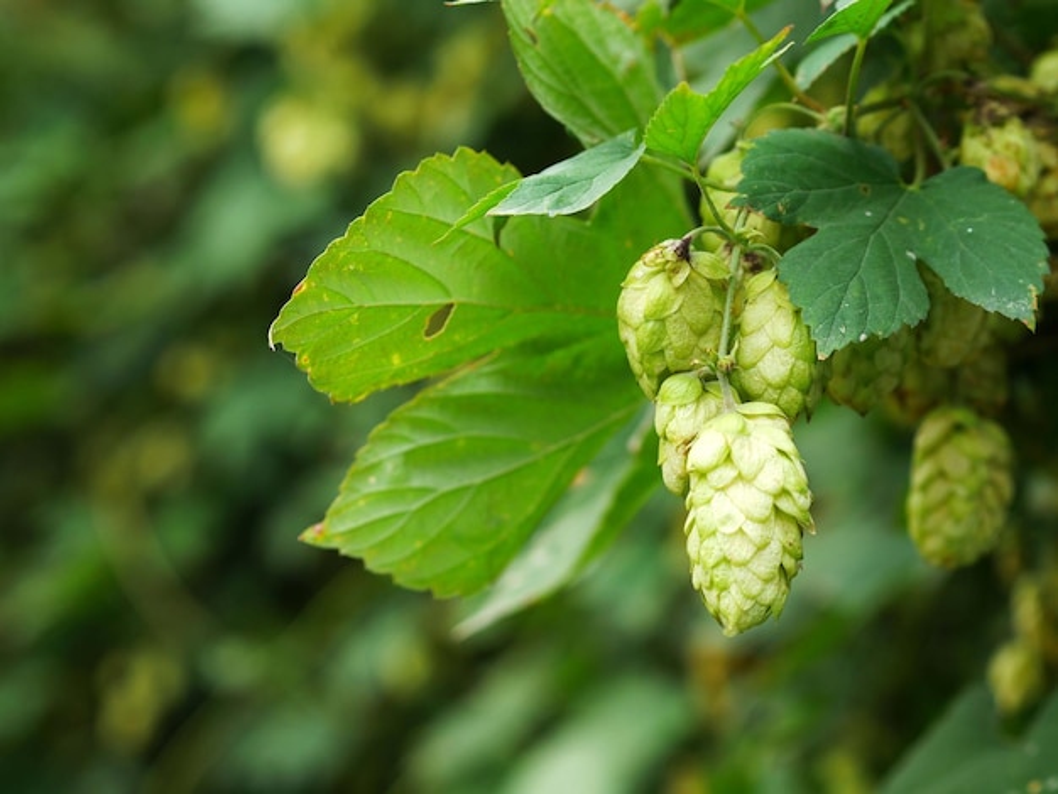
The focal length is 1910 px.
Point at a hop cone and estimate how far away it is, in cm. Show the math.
Position in the image: (746, 514)
Opposite edges: (739, 632), (749, 402)
Size in the image = √((749 - 739)² + (632 - 402)²) = 230 px
Real size ≈ 3.8 cm
Depth = focal length · real size / size in the image = 1910 · 3.8 / 230 = 31.6 cm
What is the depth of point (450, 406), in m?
0.409
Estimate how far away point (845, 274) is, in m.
0.340
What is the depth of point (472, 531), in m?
0.408
